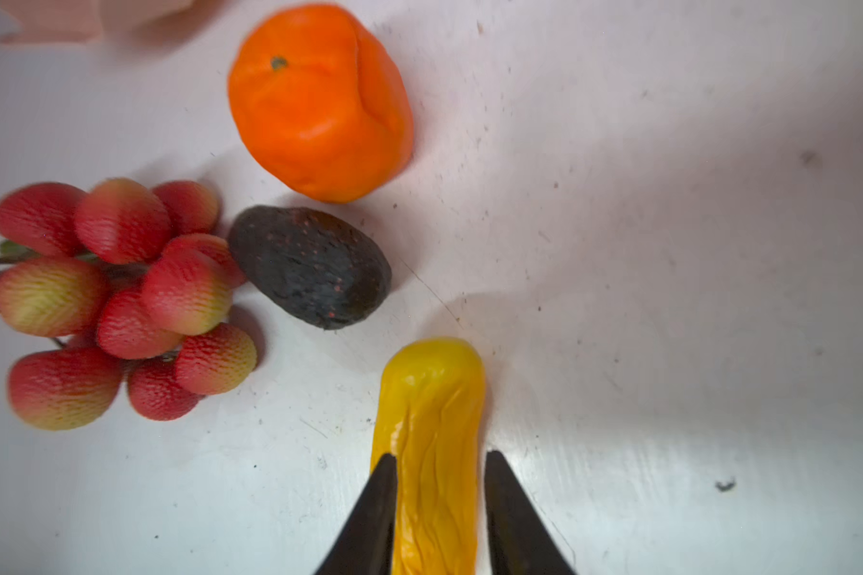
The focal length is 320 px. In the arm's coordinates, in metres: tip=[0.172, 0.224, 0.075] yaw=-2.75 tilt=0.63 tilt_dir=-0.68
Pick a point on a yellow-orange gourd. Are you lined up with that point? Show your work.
Yellow-orange gourd: pixel (433, 382)
Going straight down, the gripper lands at: (467, 423)
Offset right in the image ≈ -0.013 m
Offset up in the image ≈ 0.016 m
Image right, in the arm's axes = (cos(yaw), sin(yaw)) = (cos(-2.75), sin(-2.75)) = (-0.924, -0.382)
Image up, in the arm's axes = (-sin(yaw), cos(yaw)) = (0.382, -0.924)
Move = offset right · image right + offset up · image up = -0.013 · (-0.924, -0.382) + 0.016 · (0.382, -0.924) = (0.018, -0.010) m
Goal = tip + move = (0.172, 0.224) + (0.018, -0.010) = (0.190, 0.214) m
Length of the move = √(0.018² + (-0.010)²) = 0.021 m
Lined up (within 0.02 m)? 0.021 ≥ 0.02, so no
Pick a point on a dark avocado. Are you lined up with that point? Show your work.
Dark avocado: pixel (311, 262)
Going straight down, the gripper lands at: (467, 423)
Offset right in the image ≈ -0.062 m
Offset up in the image ≈ 0.064 m
Image right, in the arm's axes = (cos(yaw), sin(yaw)) = (cos(-2.75), sin(-2.75)) = (-0.924, -0.382)
Image up, in the arm's axes = (-sin(yaw), cos(yaw)) = (0.382, -0.924)
Move = offset right · image right + offset up · image up = -0.062 · (-0.924, -0.382) + 0.064 · (0.382, -0.924) = (0.082, -0.035) m
Goal = tip + move = (0.172, 0.224) + (0.082, -0.035) = (0.254, 0.189) m
Length of the move = √(0.082² + (-0.035)²) = 0.089 m
Lined up (within 0.02 m)? 0.089 ≥ 0.02, so no
